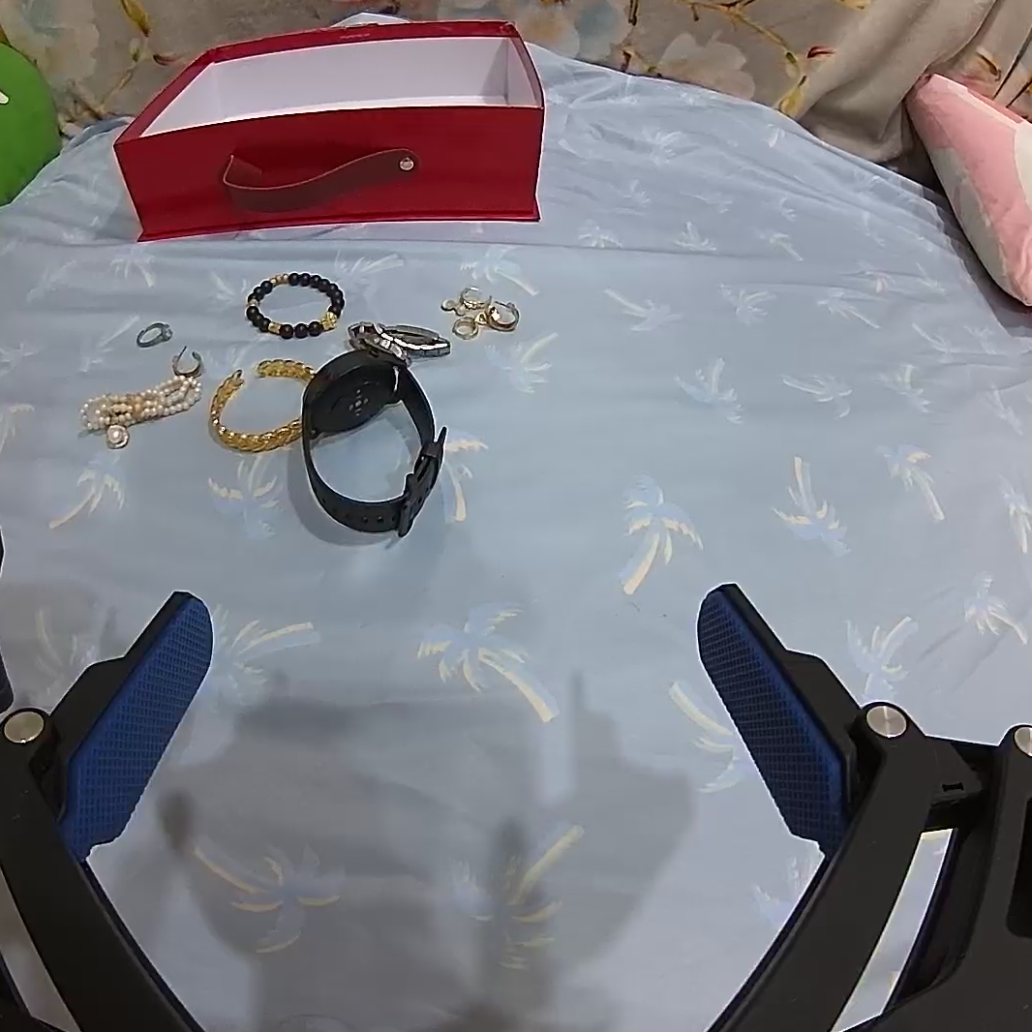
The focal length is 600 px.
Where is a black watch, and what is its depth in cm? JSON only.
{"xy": [354, 389], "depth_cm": 26.5}
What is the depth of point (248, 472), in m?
0.268
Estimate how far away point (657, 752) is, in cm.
18.3
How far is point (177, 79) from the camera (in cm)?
45.3
